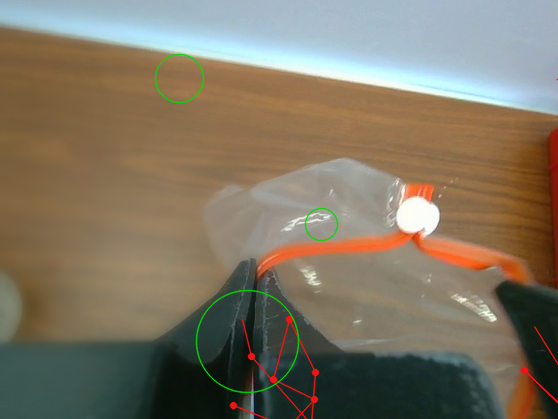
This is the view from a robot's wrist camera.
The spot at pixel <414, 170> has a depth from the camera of 0.474 m.
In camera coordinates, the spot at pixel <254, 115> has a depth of 0.476 m.
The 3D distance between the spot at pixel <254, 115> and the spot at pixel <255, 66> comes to 0.073 m.
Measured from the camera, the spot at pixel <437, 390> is 0.031 m away.
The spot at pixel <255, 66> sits 0.497 m from the camera.
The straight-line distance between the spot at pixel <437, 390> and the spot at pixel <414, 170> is 0.475 m.
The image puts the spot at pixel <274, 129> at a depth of 0.473 m.
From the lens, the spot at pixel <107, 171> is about 0.440 m away.
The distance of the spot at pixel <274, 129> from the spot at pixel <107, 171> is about 0.206 m.
